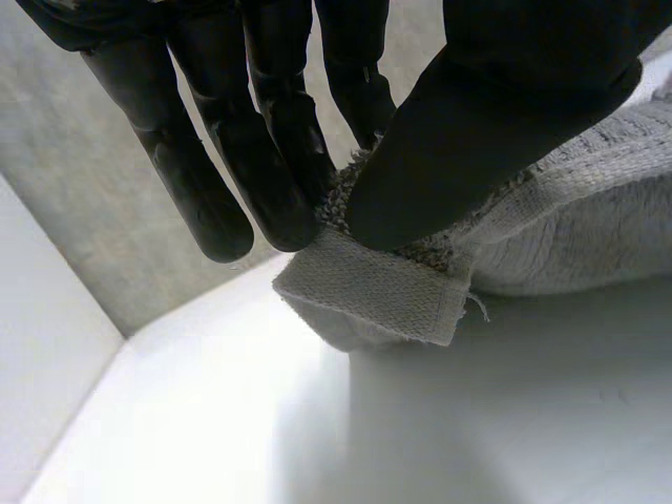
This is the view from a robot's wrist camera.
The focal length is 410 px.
**From where this photo was taken, how far away is the spot at pixel (x=491, y=447), in centimeters?**
17.4 centimetres

**From where this photo was taken, how far away is the smooth white table at pixel (x=263, y=441), in centimeters?**
25.3 centimetres

**From where this photo was taken, how far away is the spot at pixel (x=248, y=384), in centimeters?**
32.9 centimetres

**From where this photo was taken, how far away is the spot at pixel (x=77, y=84), in centimeters?**
55.5 centimetres

**From where this photo was taken, how far away is the spot at pixel (x=545, y=425), in centimeters?**
17.1 centimetres

**From where this photo was taken, how far away is the spot at pixel (x=155, y=424), in centimeters?**
34.3 centimetres

